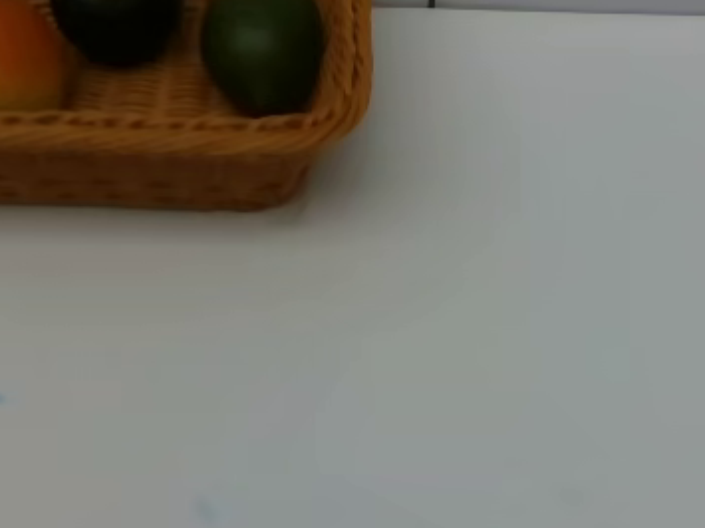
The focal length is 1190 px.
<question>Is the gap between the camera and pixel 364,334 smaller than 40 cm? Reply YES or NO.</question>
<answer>NO.</answer>
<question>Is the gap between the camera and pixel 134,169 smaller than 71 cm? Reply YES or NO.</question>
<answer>YES.</answer>
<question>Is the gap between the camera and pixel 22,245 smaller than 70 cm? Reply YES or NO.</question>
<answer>YES.</answer>
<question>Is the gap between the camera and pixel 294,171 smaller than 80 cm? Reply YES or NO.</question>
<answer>YES.</answer>
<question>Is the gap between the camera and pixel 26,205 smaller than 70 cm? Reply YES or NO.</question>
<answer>YES.</answer>
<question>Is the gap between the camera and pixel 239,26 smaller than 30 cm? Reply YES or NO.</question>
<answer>NO.</answer>
